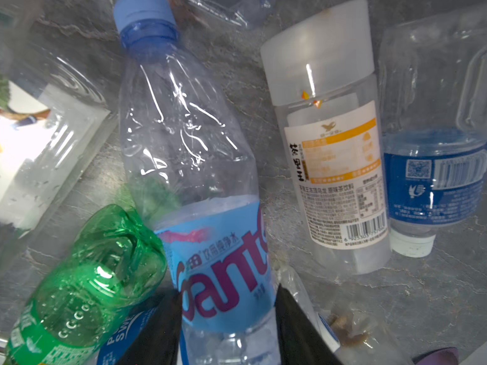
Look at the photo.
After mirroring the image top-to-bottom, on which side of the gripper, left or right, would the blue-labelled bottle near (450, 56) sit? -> right
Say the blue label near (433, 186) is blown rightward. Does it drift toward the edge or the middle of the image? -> the edge
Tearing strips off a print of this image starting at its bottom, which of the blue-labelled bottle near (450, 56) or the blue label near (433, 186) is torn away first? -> the blue label
